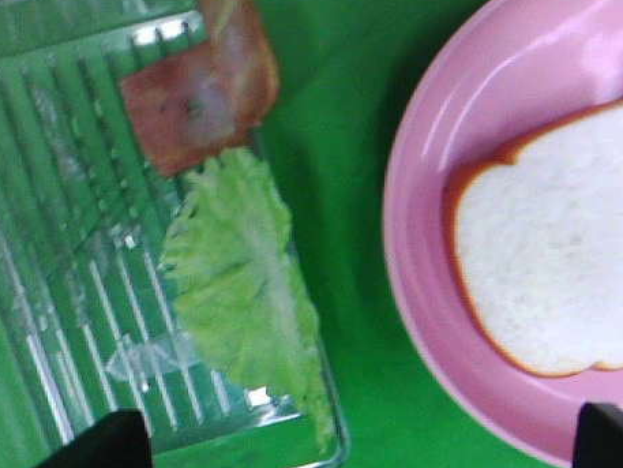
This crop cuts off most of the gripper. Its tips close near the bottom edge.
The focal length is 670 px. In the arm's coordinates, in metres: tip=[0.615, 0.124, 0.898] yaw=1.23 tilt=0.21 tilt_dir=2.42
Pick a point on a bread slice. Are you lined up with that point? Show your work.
Bread slice: at (622, 231)
Where the gripper would land: (321, 287)
Error right in the image: about 0.114 m
Error up in the image: about 0.028 m
Image right, in the arm's axes = (cos(yaw), sin(yaw)) = (cos(1.23), sin(1.23)) = (0.334, 0.942)
Image up, in the arm's axes = (-sin(yaw), cos(yaw)) = (-0.942, 0.334)
Move = error right * image right + error up * image up = 0.114 * (0.334, 0.942) + 0.028 * (-0.942, 0.334) = (0.012, 0.117) m
Target = tip + move = (0.615, 0.124) + (0.012, 0.117) = (0.627, 0.241) m
Length of the move = sqrt(0.012^2 + 0.117^2) = 0.118 m
Lined up (within 0.02 m)? 0.118 >= 0.02, so no
